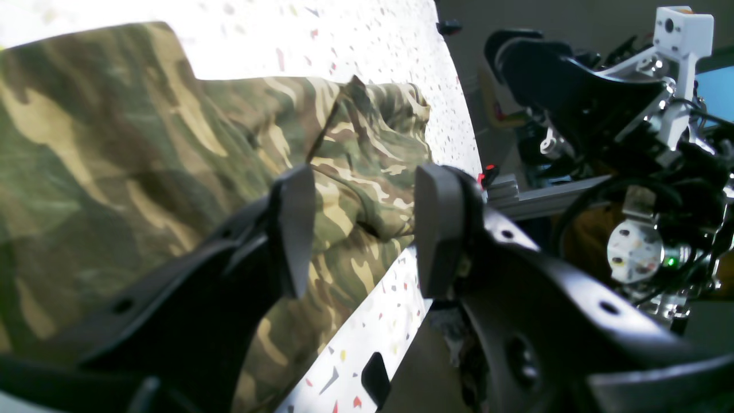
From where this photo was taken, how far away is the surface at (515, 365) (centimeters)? 7.2
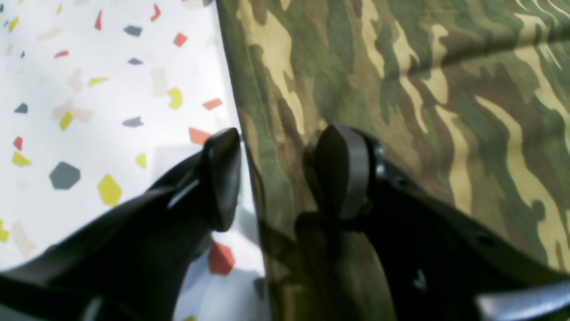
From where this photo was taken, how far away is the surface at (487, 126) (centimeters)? 13.9
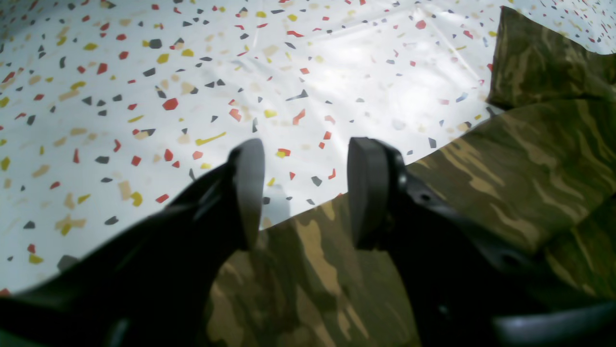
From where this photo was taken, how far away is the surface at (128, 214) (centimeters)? 21.4
